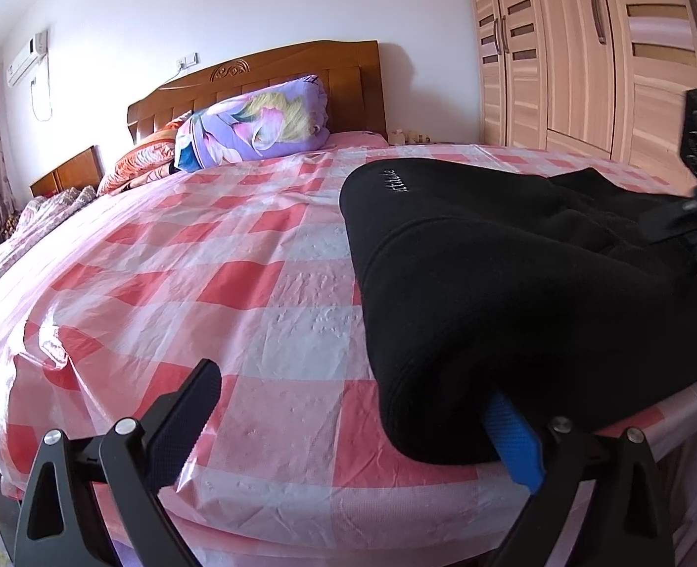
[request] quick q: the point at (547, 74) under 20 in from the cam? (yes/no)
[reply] no
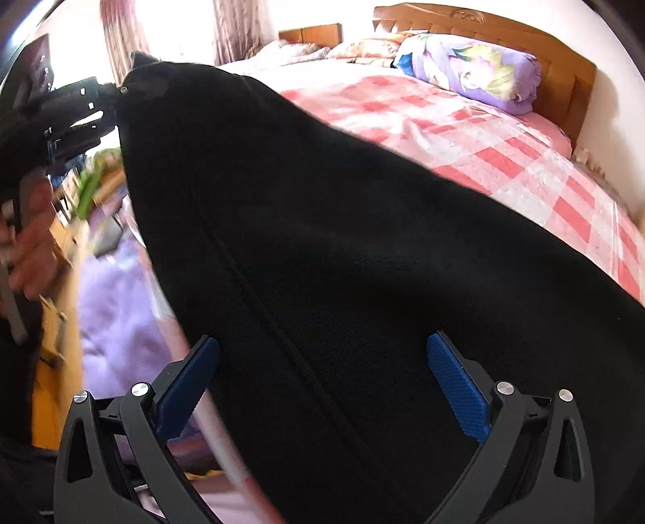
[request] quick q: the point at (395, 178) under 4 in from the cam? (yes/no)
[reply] no
